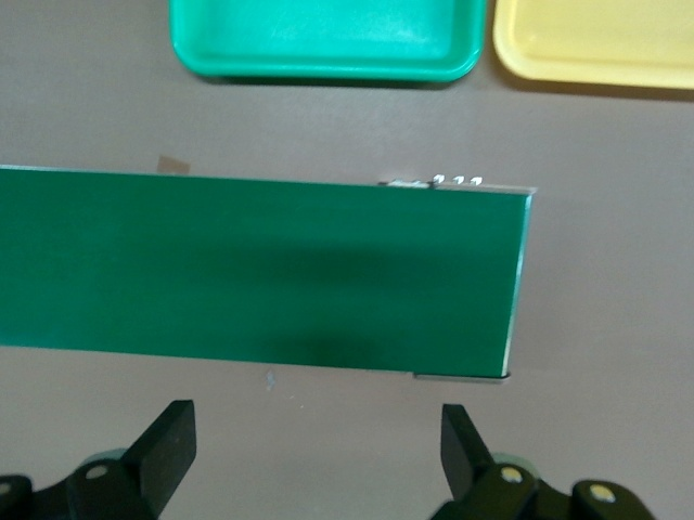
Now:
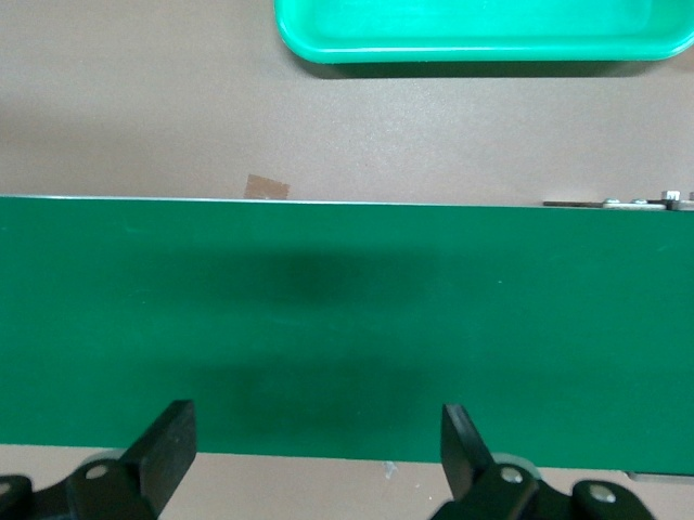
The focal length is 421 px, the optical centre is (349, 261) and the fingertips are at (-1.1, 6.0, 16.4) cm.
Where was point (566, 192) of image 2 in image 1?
[393, 173]
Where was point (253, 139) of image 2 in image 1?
[161, 128]
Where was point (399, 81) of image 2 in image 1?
[269, 88]
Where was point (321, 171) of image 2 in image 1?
[213, 154]
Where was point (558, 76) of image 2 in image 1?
[385, 88]
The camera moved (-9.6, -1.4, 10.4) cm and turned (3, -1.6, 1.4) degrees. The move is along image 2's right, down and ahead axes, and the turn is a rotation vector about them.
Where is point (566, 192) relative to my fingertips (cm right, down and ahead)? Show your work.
Same point in image 1: (393, 173)
Lens distortion: small
With the camera's turn undone = (393, 173) rotated by (-3, 1.6, -1.4) degrees = (403, 194)
Disparity in x = 403 - 566 = -163 px
Pixels from centre = 403 - 349 = 54 px
Depth = (focal length · move right - pixels from centre · move ahead) / disparity = (421 · (-9.6) - 54 · 10.4) / (-163) = (-4041.6 - 561.6) / (-163) = -4603.2 / (-163) = 28.2 cm
Right of the camera ≈ 14.7 cm
Down from the camera ≈ -4.7 cm
Offset = (right, down, depth) - fingertips = (14.7, -4.7, 28.2) - (-1.1, 6.0, 16.4) = (15.8, -10.7, 11.8) cm
Would the fingertips close on that exact spot? no
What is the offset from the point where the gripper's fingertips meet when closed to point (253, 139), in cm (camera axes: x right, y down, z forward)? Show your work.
Same point in image 1: (161, 128)
Lens distortion: small
With the camera's turn undone = (161, 128) rotated by (-3, 1.6, -1.4) degrees = (175, 158)
Disparity in x = 175 - 253 = -78 px
Pixels from centre = 175 - 349 = -174 px
Depth = (focal length · move right - pixels from centre · move ahead) / disparity = (421 · (-9.6) - (-174) · 10.4) / (-78) = (-4041.6 - (-1809.6)) / (-78) = -2232 / (-78) = 28.6 cm
Right of the camera = (x - centre x) · depth / focal length = (253 - 349) · 28.6 / 421 = -6.5 cm
Down from the camera = (y - centre y) · depth / focal length = (139 - 261) · 28.6 / 421 = -8.3 cm
Offset = (right, down, depth) - fingertips = (-6.5, -8.3, 28.6) - (-1.1, 6.0, 16.4) = (-5.4, -14.3, 12.2) cm
Would the fingertips close on that exact spot? no
